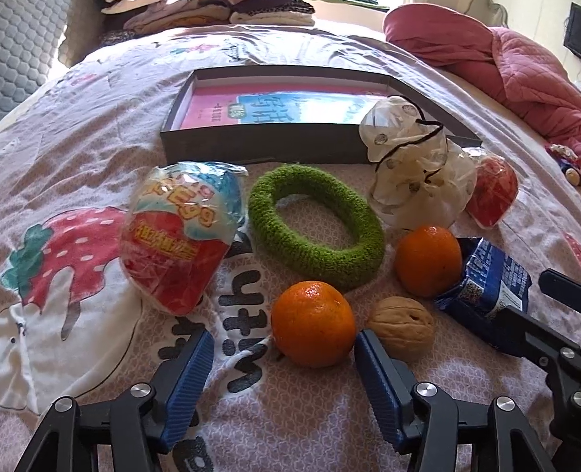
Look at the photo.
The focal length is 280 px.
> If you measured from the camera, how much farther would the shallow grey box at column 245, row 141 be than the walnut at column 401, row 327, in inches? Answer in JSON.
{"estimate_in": 3.5}
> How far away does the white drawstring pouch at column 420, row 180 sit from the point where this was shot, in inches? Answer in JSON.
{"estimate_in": 5.8}
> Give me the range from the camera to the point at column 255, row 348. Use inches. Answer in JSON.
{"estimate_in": 4.6}
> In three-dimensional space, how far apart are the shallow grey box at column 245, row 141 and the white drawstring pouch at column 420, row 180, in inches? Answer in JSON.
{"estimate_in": 4.9}
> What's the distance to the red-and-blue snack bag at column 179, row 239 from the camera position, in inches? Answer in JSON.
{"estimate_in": 4.2}
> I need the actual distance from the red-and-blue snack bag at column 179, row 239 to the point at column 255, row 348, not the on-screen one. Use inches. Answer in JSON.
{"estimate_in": 2.2}
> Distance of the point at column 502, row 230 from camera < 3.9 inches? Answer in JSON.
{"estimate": false}
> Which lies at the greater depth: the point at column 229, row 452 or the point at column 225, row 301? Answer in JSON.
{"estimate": "point at column 225, row 301"}
